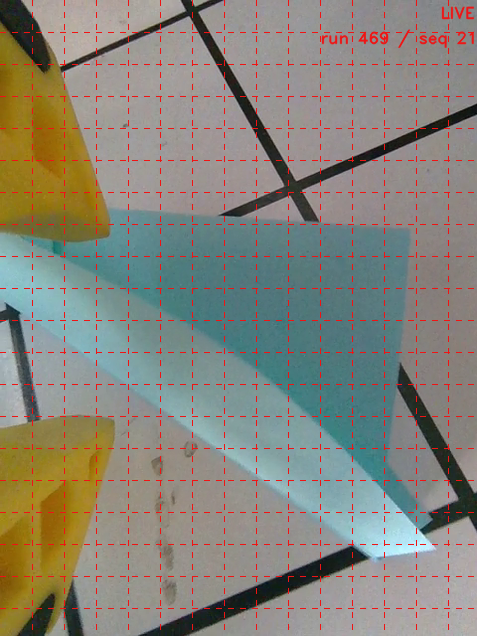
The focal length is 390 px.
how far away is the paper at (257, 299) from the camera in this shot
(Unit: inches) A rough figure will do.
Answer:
5 in.
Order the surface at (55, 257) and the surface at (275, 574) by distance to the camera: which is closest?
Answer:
The surface at (275, 574).
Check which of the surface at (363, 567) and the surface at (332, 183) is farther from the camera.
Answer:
The surface at (332, 183).
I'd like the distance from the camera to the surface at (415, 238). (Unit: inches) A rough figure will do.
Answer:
5 in.
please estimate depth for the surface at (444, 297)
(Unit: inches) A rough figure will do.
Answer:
4 in.
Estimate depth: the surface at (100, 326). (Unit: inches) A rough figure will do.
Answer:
4 in.
